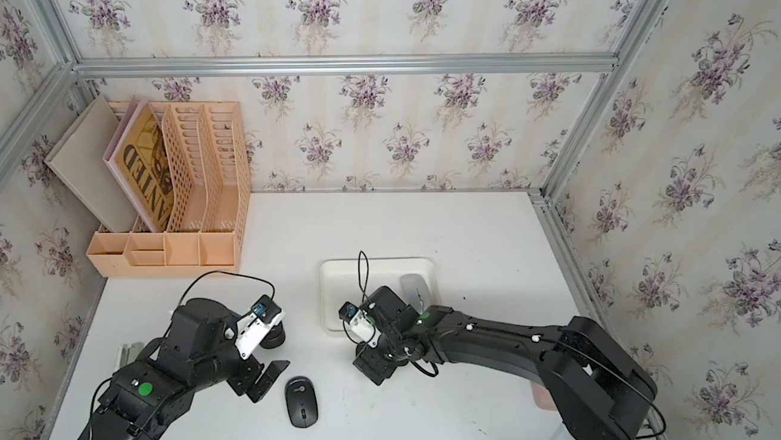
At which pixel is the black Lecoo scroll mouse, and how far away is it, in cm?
(301, 393), 85.2 cm
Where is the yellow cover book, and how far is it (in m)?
(141, 159), 0.966 m
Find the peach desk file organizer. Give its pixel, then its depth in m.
(165, 187), 1.066 m
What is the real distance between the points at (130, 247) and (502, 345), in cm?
82.1
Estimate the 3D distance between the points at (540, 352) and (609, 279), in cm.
70.5
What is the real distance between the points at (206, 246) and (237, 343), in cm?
44.1
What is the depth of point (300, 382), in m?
0.855
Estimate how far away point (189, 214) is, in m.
1.178
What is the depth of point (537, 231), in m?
1.160
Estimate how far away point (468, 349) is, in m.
0.586
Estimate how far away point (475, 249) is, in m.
1.105
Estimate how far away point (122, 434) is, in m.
0.467
